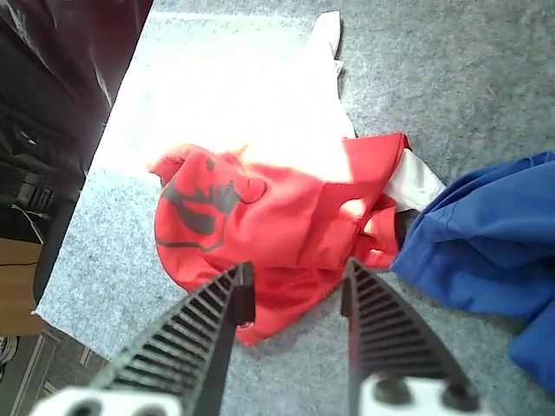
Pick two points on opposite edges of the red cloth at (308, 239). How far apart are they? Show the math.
Real size ≈ 18.5 cm
Endpoints: (157, 248), (395, 235)
Size in the image = √((395 − 157)² + (248 − 235)²) = 238 px
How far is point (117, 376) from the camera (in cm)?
8.3
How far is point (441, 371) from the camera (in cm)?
8.2
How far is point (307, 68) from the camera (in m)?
0.35
